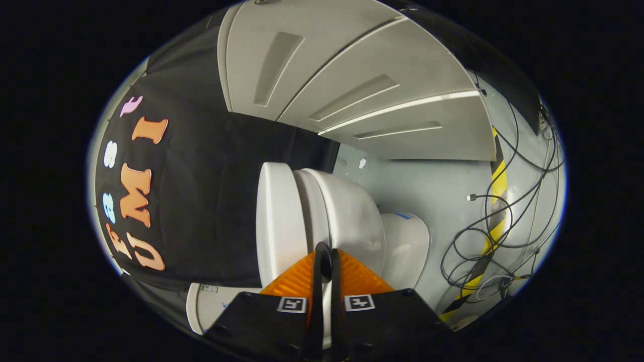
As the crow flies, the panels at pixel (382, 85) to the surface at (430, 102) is 6.0 centimeters.
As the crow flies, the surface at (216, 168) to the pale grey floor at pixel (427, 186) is 94.0 centimeters.
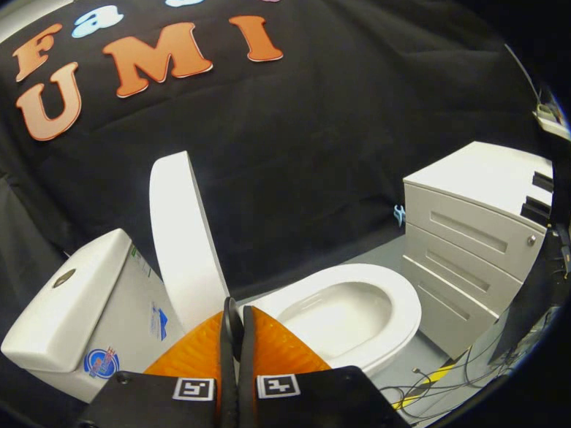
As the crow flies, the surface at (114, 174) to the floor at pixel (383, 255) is 132.1 centimeters.
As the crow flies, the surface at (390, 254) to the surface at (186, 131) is 116.1 centimeters.
